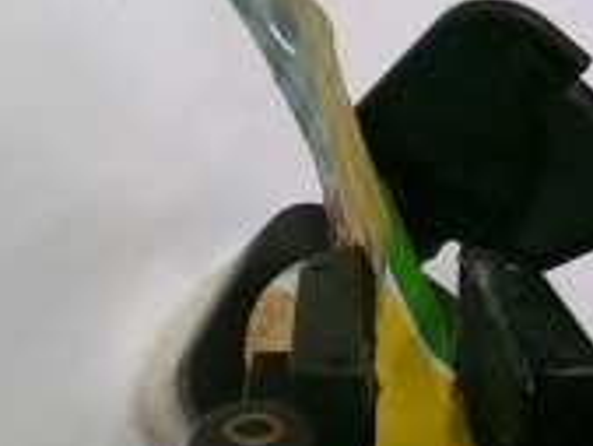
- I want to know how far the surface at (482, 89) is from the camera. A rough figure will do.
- Close to 18 centimetres.
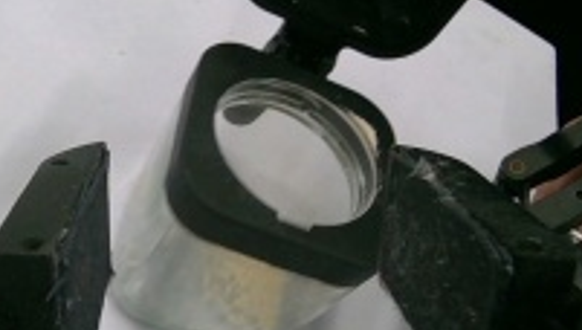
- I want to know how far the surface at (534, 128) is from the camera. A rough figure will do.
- Close to 44 centimetres.
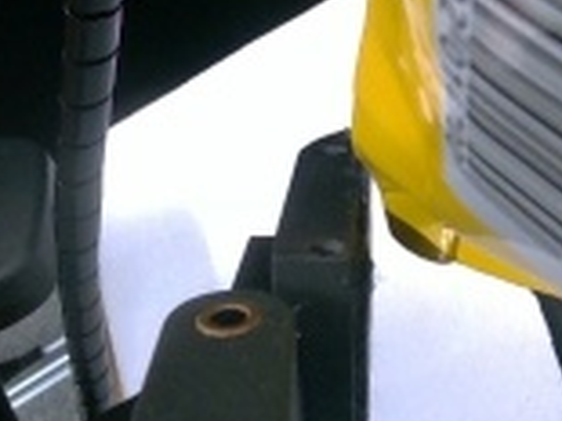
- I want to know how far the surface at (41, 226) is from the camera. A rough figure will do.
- Close to 27 centimetres.
